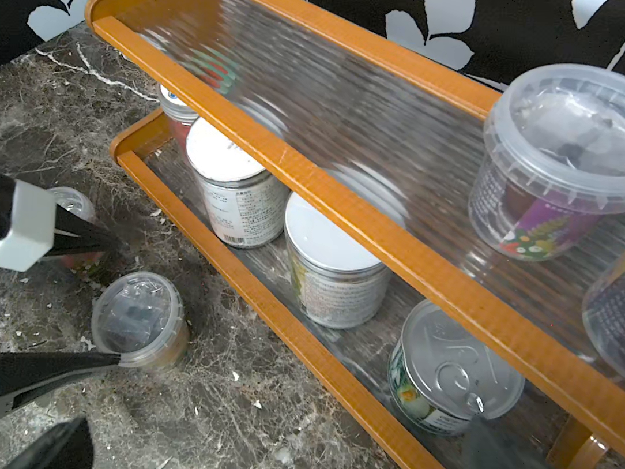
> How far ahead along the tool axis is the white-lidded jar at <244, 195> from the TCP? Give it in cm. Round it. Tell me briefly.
23 centimetres in the pointing direction.
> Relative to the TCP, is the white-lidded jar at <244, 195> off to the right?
no
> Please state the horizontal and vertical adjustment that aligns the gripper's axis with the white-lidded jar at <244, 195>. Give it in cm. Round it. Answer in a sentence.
Move 2 centimetres left and 4 centimetres down.
